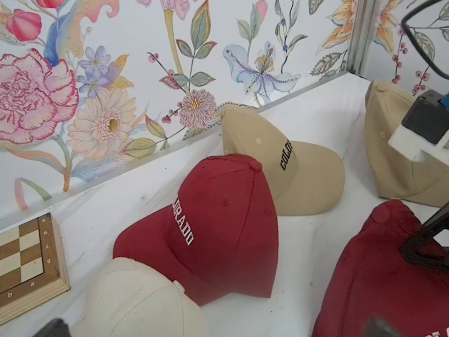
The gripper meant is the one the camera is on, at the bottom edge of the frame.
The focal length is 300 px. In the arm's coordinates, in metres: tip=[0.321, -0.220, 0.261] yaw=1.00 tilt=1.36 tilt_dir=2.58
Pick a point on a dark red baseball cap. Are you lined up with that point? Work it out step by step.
Dark red baseball cap: pixel (424, 302)
Going straight down, the gripper lands: below the image
Gap right in the image ≈ 0.163 m
Gap up in the image ≈ 0.086 m
Image right, in the arm's axes = (cos(yaw), sin(yaw)) = (cos(1.00), sin(1.00)) = (0.540, 0.841)
Image up, in the arm's axes = (-sin(yaw), cos(yaw)) = (-0.841, 0.540)
Move = gap right × image right + gap up × image up = 0.163 × (0.540, 0.841) + 0.086 × (-0.841, 0.540) = (0.016, 0.184) m
New position = tip + move = (0.321, -0.220) + (0.016, 0.184) = (0.337, -0.036) m
Distance to move = √(0.016² + 0.184²) = 0.185 m
Lined up (within 0.02 m)? 0.185 ≥ 0.02, so no
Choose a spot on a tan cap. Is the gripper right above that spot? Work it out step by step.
Tan cap: pixel (303, 169)
Going straight down, the gripper lands: below the image
Gap right in the image ≈ 0.124 m
Gap up in the image ≈ 0.335 m
Image right, in the arm's axes = (cos(yaw), sin(yaw)) = (cos(1.00), sin(1.00)) = (0.540, 0.841)
Image up, in the arm's axes = (-sin(yaw), cos(yaw)) = (-0.841, 0.540)
Move = gap right × image right + gap up × image up = 0.124 × (0.540, 0.841) + 0.335 × (-0.841, 0.540) = (-0.215, 0.285) m
New position = tip + move = (0.321, -0.220) + (-0.215, 0.285) = (0.106, 0.065) m
Distance to move = √((-0.215)² + 0.285²) = 0.357 m
Lined up (within 0.02 m)? 0.357 ≥ 0.02, so no
